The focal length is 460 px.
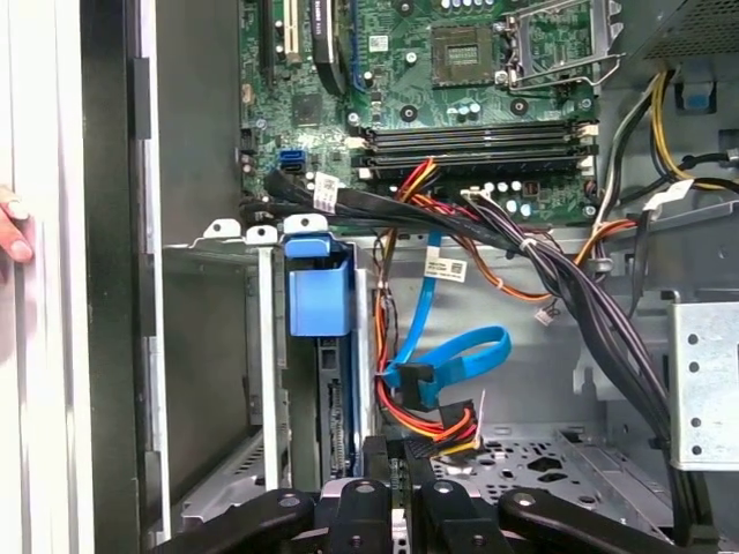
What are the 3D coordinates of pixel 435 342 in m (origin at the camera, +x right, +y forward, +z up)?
(0.049, 0.324, -0.042)

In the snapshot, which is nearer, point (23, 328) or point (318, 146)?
point (318, 146)

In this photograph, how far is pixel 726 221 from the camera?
0.597 feet

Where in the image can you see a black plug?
[408, 442]

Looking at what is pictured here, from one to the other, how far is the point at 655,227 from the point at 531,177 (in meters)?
0.096

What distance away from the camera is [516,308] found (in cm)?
32.5

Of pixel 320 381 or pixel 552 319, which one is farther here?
pixel 552 319

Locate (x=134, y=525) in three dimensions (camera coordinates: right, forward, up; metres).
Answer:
(-0.087, 0.169, -0.091)

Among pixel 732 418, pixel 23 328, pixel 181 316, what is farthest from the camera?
pixel 23 328

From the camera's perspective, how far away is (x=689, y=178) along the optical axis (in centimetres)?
26.8

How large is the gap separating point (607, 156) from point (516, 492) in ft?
0.890

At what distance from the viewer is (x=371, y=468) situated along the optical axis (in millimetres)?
133

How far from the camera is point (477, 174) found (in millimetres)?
305

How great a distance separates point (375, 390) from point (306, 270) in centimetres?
9.3

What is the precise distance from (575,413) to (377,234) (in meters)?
0.192

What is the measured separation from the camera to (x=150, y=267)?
175 mm

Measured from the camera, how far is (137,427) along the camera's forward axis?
0.560ft

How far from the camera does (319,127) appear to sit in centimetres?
32.2
